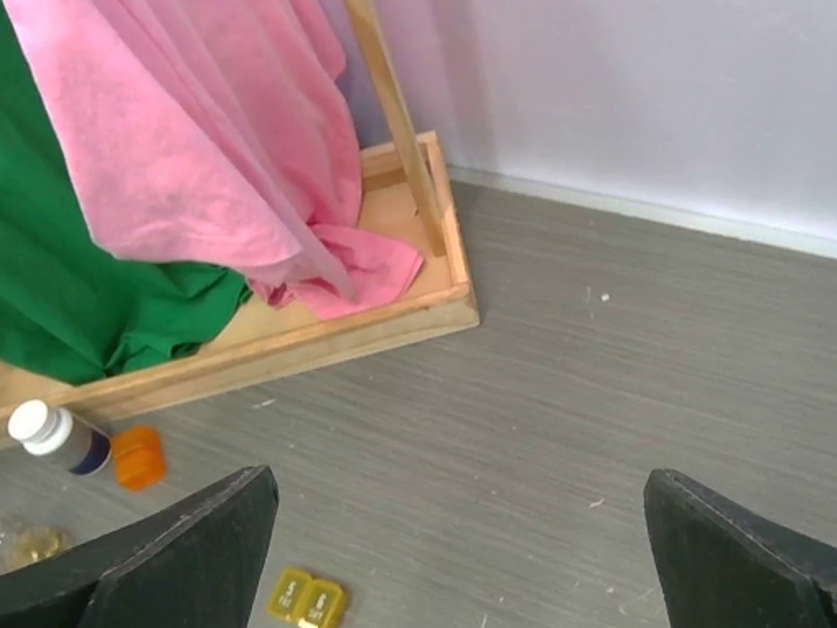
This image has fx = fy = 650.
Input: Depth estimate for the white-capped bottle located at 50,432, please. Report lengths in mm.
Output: 593 mm
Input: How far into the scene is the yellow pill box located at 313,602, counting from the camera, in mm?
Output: 526 mm
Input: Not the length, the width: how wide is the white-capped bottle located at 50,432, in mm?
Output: 47 mm
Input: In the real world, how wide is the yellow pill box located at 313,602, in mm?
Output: 39 mm
